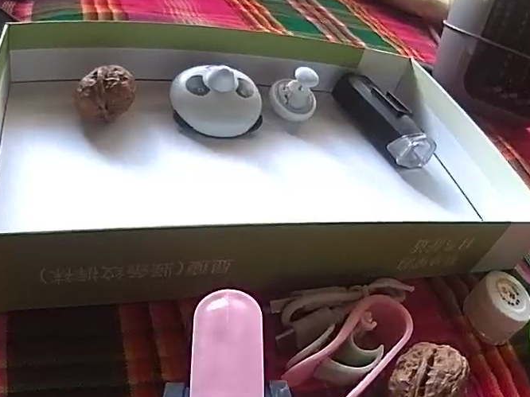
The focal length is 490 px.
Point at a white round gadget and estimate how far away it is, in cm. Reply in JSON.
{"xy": [215, 99], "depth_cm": 22.1}
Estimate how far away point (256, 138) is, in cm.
23.4
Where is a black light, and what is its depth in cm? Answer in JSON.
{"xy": [384, 119], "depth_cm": 24.4}
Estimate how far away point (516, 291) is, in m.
0.181
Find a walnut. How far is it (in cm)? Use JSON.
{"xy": [106, 91], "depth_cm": 20.1}
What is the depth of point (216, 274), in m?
0.157
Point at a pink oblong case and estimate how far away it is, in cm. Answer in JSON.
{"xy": [227, 368], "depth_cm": 11.6}
